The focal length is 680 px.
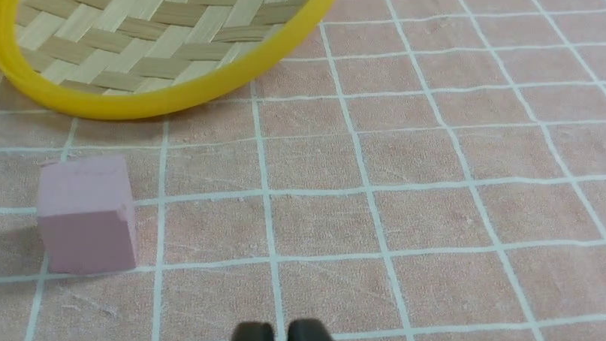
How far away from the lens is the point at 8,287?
267 mm

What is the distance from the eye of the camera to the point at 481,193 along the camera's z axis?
317mm

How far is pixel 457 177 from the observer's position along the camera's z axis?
12.78 inches

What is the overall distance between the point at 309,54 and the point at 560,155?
0.494ft

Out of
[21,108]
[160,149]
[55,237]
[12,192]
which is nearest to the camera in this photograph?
[55,237]

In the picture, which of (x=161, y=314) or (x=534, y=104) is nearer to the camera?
(x=161, y=314)

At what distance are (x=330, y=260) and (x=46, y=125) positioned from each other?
6.73 inches

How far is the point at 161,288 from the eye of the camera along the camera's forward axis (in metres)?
0.269

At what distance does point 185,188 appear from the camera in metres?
0.313

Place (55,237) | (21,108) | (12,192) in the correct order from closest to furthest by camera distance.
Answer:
(55,237) < (12,192) < (21,108)

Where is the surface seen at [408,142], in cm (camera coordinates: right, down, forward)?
(5.2, -1.4, 34.2)

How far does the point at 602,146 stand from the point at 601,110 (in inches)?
1.22

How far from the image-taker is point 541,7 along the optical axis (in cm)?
45.3

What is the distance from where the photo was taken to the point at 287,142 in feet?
1.114

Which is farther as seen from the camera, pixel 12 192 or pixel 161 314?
pixel 12 192

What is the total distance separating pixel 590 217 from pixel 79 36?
0.293 meters

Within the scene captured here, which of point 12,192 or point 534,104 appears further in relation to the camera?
point 534,104

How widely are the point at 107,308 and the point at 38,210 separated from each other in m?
0.046

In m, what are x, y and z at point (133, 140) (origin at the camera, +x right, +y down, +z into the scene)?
(-0.087, -0.016, 0.343)

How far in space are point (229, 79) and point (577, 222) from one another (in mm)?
174

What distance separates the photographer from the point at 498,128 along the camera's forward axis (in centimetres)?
35.5

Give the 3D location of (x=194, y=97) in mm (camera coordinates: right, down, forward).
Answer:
(-55, -37, 341)

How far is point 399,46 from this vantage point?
0.416 m
